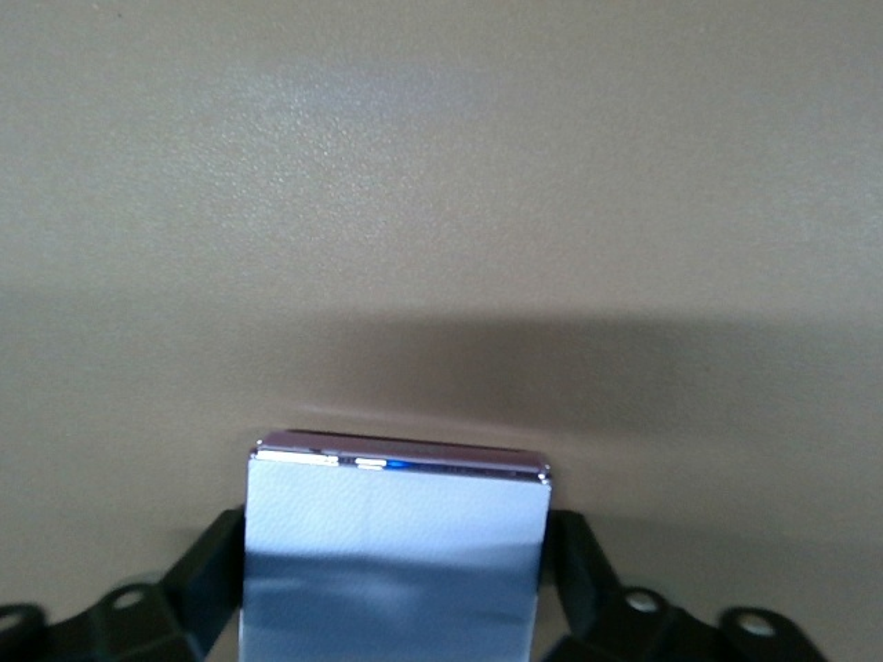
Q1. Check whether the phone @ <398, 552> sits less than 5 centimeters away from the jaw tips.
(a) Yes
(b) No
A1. (a)

